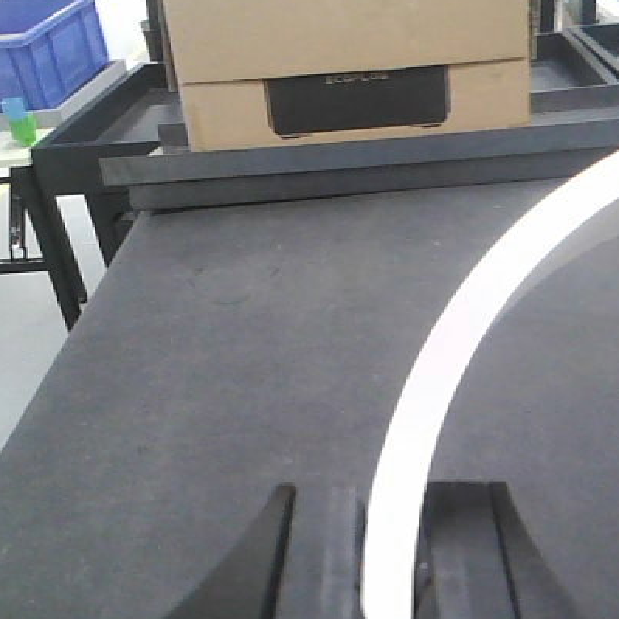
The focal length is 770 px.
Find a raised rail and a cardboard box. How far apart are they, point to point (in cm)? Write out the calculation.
Raised rail: at (363, 172), depth ≈ 106.3 cm
Cardboard box: at (346, 42), depth ≈ 99.8 cm
Gap across the image ≈ 15.7 cm
Depth gap = 106.3 - 99.8 = 6.5 cm
Distance = √(gap across the image² + depth gap²) = √(15.7² + 6.5²) = 17.0 cm
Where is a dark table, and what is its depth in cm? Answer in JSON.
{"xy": [208, 383], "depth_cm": 71.7}
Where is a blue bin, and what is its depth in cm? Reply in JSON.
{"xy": [5, 48], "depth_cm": 154.1}
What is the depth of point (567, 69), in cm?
183.3
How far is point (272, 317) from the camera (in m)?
0.812
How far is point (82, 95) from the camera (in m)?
1.777
